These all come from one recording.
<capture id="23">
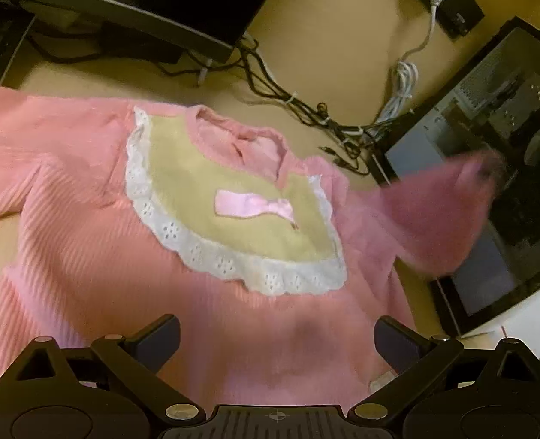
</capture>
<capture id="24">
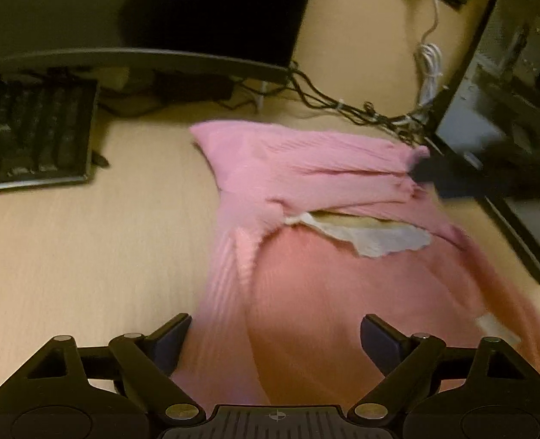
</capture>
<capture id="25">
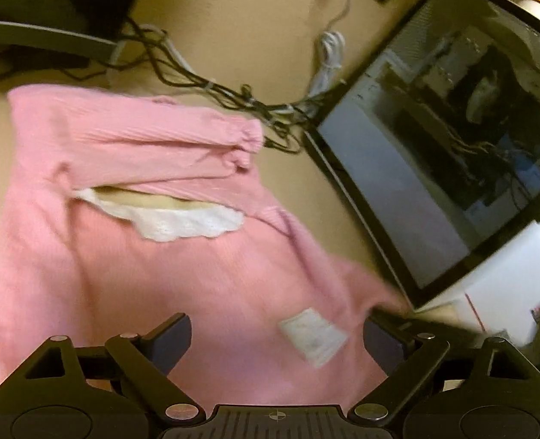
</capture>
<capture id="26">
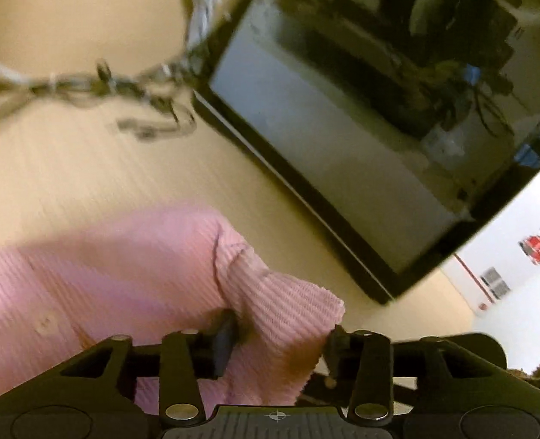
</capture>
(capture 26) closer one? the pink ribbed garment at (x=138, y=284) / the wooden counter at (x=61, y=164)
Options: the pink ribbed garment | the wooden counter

the pink ribbed garment

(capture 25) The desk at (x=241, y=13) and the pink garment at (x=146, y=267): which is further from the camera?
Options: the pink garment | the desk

the desk

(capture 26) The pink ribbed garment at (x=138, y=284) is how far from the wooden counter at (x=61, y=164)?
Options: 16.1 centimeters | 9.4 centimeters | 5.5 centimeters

16.1 centimeters

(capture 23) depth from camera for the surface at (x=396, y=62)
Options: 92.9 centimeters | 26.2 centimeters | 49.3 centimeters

49.3 centimeters

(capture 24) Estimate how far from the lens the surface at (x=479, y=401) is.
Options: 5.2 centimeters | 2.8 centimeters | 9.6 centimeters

5.2 centimeters

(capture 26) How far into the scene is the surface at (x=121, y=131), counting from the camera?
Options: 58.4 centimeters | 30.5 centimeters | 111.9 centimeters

30.5 centimeters

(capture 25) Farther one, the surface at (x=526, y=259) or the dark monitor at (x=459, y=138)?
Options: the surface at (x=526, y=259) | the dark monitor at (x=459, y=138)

the surface at (x=526, y=259)

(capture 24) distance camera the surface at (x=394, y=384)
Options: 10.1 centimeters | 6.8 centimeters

6.8 centimeters

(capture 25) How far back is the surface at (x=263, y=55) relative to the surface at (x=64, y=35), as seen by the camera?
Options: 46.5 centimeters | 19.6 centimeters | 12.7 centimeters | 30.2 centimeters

30.2 centimeters

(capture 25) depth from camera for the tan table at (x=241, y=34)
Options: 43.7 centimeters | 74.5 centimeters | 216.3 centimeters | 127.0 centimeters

43.7 centimeters

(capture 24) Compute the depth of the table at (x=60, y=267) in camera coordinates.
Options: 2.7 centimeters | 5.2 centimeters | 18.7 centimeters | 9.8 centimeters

18.7 centimeters

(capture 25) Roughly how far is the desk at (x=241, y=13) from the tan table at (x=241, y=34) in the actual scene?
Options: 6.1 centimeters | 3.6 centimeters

3.6 centimeters

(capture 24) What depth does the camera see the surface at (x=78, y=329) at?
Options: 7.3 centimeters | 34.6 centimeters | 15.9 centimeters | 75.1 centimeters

15.9 centimeters

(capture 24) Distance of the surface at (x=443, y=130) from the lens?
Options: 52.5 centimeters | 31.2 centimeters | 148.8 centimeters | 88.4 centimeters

52.5 centimeters

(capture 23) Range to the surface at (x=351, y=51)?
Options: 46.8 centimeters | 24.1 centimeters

46.8 centimeters

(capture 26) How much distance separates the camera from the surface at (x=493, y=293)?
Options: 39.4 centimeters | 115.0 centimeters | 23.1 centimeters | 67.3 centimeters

39.4 centimeters

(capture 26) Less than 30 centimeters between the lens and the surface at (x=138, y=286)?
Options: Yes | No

Yes

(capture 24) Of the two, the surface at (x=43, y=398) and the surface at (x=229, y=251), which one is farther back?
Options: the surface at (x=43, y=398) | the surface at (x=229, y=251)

the surface at (x=229, y=251)

